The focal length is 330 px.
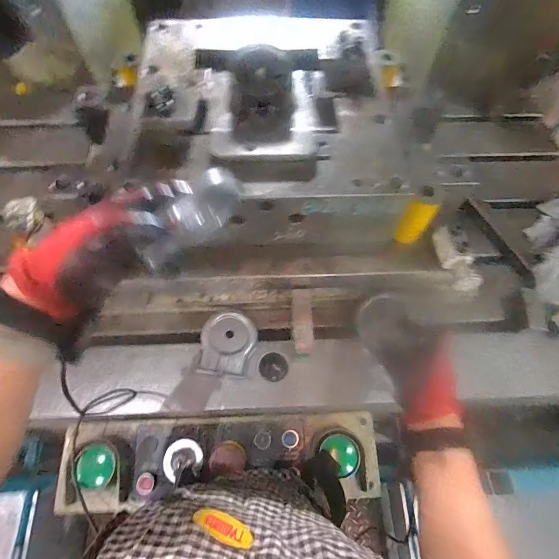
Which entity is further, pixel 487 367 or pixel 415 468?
pixel 487 367

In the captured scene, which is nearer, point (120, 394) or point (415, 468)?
point (415, 468)

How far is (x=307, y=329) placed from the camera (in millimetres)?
534

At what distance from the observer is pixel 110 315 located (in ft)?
2.055

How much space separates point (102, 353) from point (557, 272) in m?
0.868

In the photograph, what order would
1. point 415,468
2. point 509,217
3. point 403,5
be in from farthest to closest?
point 403,5 > point 509,217 > point 415,468

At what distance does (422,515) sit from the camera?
0.345 m

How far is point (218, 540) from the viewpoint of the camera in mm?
239

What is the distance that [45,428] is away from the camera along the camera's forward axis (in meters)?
0.893

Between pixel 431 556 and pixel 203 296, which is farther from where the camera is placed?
pixel 203 296

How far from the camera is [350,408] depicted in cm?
60.6

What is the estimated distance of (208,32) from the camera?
0.601 metres

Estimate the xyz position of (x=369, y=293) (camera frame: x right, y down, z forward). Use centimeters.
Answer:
(16.3, 2.7, 60.5)

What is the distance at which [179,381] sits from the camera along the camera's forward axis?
579 mm

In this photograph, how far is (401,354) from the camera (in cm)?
59.3

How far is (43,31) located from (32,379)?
0.860m

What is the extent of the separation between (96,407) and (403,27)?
4.229 ft

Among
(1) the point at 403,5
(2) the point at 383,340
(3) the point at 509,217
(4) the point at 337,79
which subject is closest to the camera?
(4) the point at 337,79

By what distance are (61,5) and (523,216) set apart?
115.9 centimetres

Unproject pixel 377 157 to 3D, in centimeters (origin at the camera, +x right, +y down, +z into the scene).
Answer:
(13.9, -17.3, 48.2)

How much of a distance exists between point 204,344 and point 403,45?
3.545 ft

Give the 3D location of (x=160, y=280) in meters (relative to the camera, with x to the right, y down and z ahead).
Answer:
(-0.207, 0.003, 0.581)

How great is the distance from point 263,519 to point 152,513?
0.367ft
